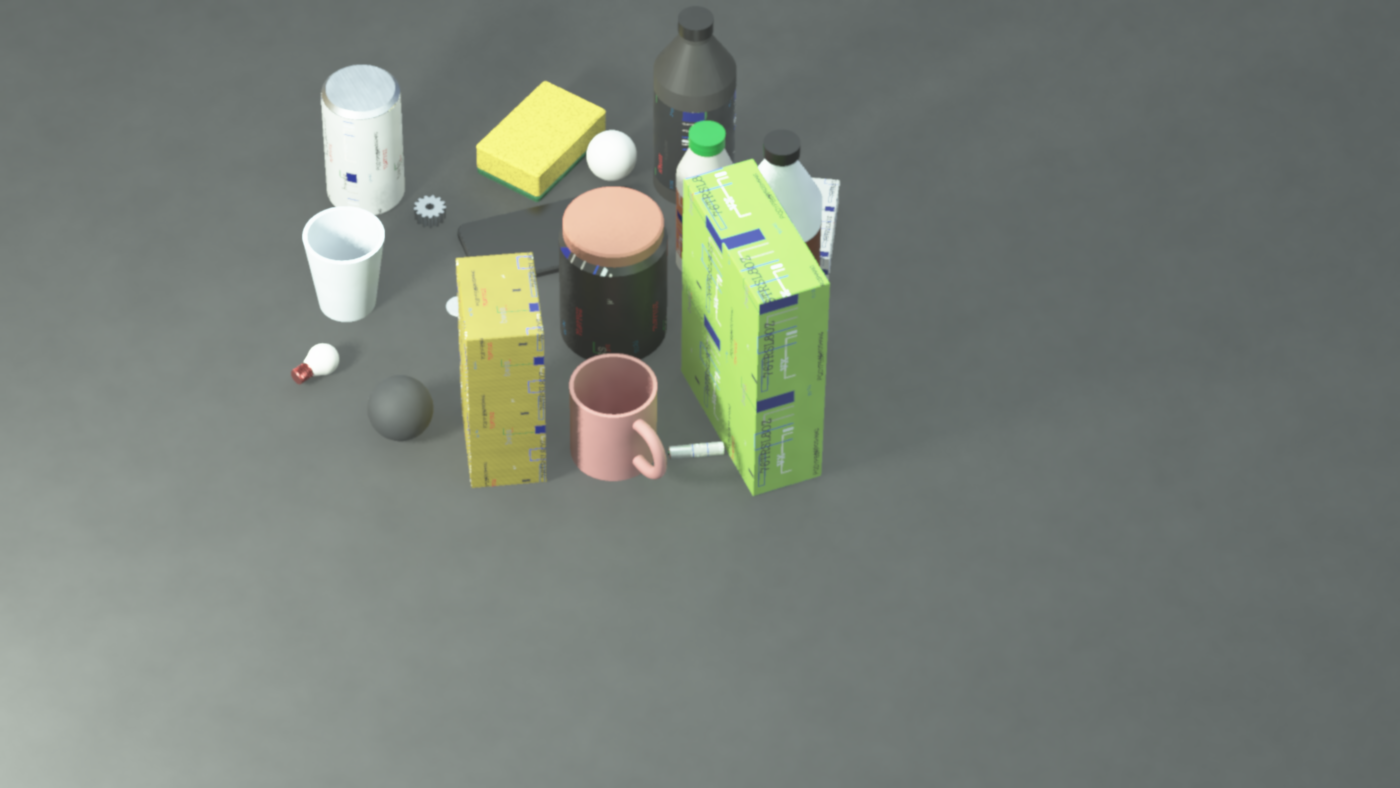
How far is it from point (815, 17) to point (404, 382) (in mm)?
610

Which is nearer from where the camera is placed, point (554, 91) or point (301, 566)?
point (301, 566)

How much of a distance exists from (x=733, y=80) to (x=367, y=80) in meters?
0.307

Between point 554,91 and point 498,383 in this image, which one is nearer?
point 498,383

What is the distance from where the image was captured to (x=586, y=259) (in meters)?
3.799

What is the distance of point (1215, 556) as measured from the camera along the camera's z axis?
374.7 centimetres

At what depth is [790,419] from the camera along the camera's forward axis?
3.736 meters

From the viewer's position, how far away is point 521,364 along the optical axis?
3.690 metres

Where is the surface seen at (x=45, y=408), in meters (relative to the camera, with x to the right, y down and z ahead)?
(-0.536, 0.012, 3.843)

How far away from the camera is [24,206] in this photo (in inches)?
157.63

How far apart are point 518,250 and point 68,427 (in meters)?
0.413

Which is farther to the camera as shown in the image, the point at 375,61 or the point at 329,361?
the point at 375,61

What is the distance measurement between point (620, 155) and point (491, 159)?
0.111 m

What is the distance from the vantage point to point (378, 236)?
152.98 inches

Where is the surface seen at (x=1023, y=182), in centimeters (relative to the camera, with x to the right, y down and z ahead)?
(27.8, -18.2, 403.8)

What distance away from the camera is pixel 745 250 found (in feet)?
12.017

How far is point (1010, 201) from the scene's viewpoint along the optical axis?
158.36 inches

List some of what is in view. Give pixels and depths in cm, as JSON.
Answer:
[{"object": "battery", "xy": [696, 450], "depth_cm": 380.7}, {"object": "jar", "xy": [613, 274], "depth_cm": 380.0}]
